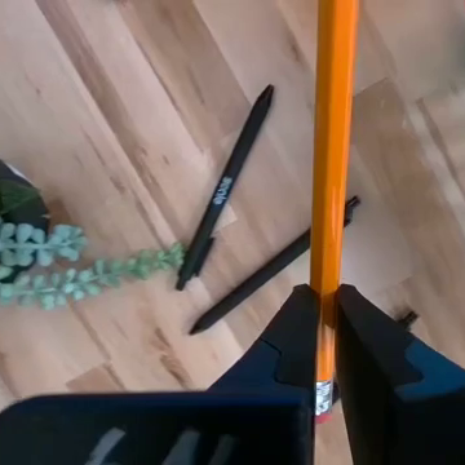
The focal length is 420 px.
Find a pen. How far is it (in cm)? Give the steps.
Pixel: (200, 240)
Edge pixels: (180, 290), (272, 85)
Apparent size = √((272 − 180)² + (290 − 85)²) = 225 px
Physical size ≈ 14.4 cm
Depth = focal length × physical size / apparent size = 420 × 14.4 / 225 = 26.9 cm
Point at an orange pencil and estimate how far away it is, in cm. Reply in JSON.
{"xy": [330, 129], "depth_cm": 8.8}
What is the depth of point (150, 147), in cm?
27.2
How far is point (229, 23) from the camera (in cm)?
25.5
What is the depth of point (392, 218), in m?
0.267
